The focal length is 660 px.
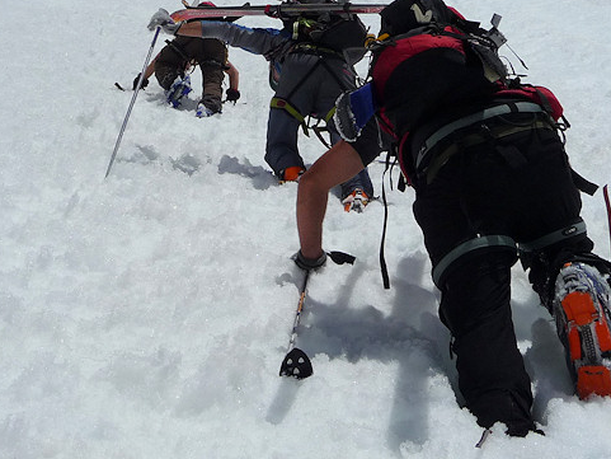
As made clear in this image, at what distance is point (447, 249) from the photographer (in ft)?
9.80

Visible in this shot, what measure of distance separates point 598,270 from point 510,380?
0.67 metres

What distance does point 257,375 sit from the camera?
9.00ft

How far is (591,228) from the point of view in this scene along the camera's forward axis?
4395 millimetres

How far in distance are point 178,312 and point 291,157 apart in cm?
277

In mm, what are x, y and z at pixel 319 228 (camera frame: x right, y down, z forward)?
(64, -15, 3625)

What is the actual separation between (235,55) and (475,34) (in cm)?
837

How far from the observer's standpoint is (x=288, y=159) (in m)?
5.59

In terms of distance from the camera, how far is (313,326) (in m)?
3.23

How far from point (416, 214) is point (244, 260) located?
1.05 metres

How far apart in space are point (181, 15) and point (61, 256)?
10.1 ft

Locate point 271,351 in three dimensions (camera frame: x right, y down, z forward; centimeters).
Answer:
(-16, 53, 297)

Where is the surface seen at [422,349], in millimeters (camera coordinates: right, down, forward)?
(518, 532, 3134)

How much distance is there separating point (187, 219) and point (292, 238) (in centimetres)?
67

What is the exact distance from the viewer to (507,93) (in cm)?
311

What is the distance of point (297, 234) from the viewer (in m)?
4.20

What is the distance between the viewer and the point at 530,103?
3.11 metres

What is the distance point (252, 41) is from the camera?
5784mm
